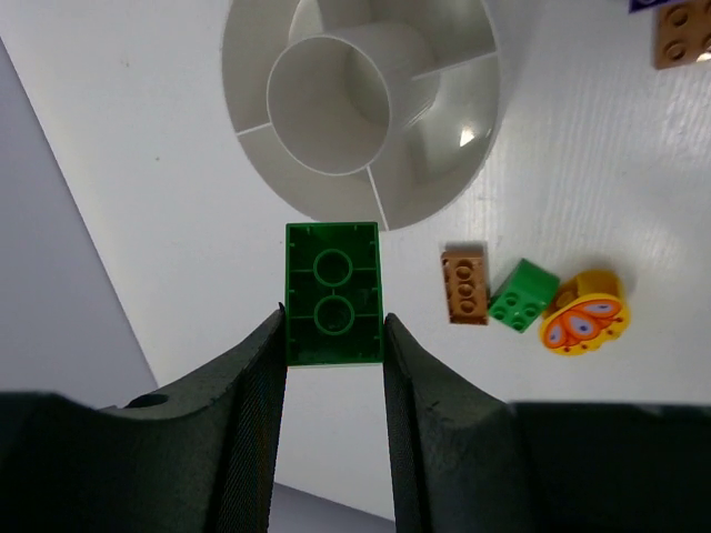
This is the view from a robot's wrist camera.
forward distance from the fingertips along the gripper's pointing direction to the green brick near (332,291) = 0.2 in
